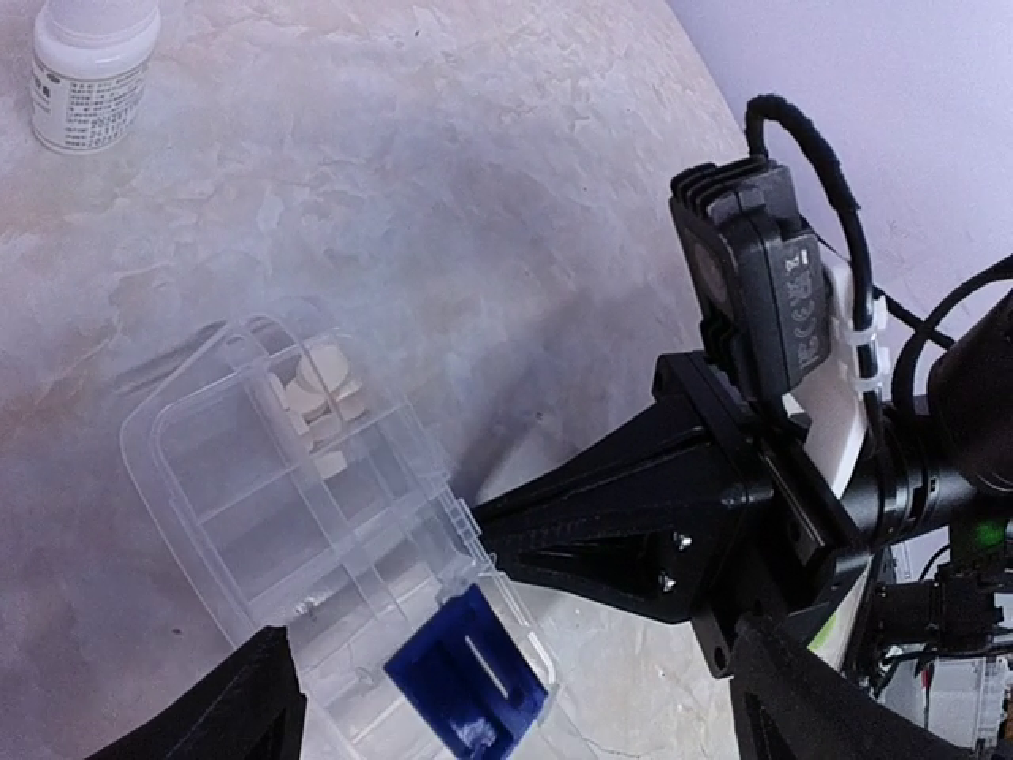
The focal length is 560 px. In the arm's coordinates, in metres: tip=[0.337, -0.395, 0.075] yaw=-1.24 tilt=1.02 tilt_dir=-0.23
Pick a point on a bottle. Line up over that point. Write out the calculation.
Bottle: at (92, 43)
Spot straight below the gripper: (359, 629)
Error right in the picture ~ -0.104 m
Error up in the picture ~ 0.117 m
Picture right, in the arm's axes = (cos(yaw), sin(yaw)) = (cos(-1.24), sin(-1.24)) = (0.325, -0.946)
Picture up, in the arm's axes = (-sin(yaw), cos(yaw)) = (0.946, 0.325)
Move = error right * picture right + error up * picture up = -0.104 * (0.325, -0.946) + 0.117 * (0.946, 0.325) = (0.077, 0.136) m
New position = tip + move = (0.337, -0.395) + (0.077, 0.136) = (0.414, -0.259) m
Length of the move = sqrt(0.077**2 + 0.136**2) = 0.156 m
Lined up before moving (within 0.02 m)? 0.156 >= 0.02, so no
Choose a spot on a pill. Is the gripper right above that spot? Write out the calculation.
Pill: at (333, 364)
Spot straight below the gripper: (359, 629)
Error right in the picture ~ -0.012 m
Error up in the picture ~ 0.075 m
Picture right, in the arm's axes = (cos(yaw), sin(yaw)) = (cos(-1.24), sin(-1.24)) = (0.325, -0.946)
Picture up, in the arm's axes = (-sin(yaw), cos(yaw)) = (0.946, 0.325)
Move = error right * picture right + error up * picture up = -0.012 * (0.325, -0.946) + 0.075 * (0.946, 0.325) = (0.067, 0.036) m
New position = tip + move = (0.337, -0.395) + (0.067, 0.036) = (0.404, -0.359) m
Length of the move = sqrt(0.067**2 + 0.036**2) = 0.076 m
Lined up (within 0.02 m)? 0.076 >= 0.02, so no
